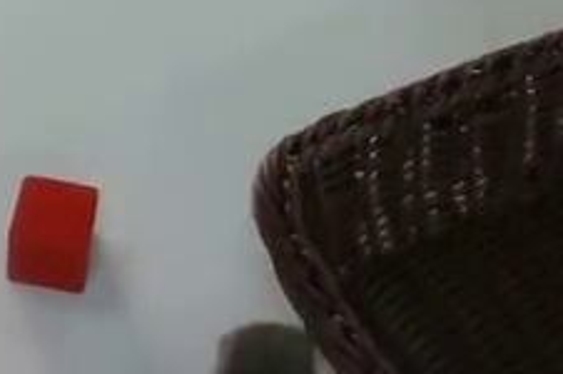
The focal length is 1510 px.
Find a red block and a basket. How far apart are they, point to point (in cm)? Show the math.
Red block: pixel (53, 218), depth ≈ 56.6 cm
Basket: pixel (511, 243), depth ≈ 61.2 cm
Gap in the image plane ≈ 18.0 cm
Depth gap = 61.2 − 56.6 = 4.6 cm
Straight-line distance = √(gap in the image plane² + depth gap²) = √(18.0² + 4.6²) = 18.6 cm
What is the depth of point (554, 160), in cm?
63.2
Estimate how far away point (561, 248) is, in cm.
61.4
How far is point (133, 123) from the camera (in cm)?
63.6
